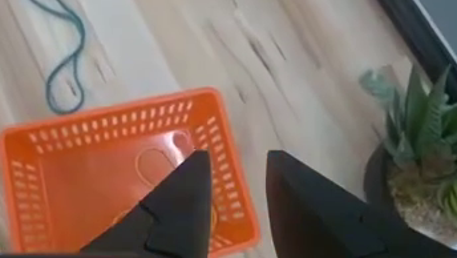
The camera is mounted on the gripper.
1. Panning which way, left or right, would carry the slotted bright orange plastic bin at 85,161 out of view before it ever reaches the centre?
right
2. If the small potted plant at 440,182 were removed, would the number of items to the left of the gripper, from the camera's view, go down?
no
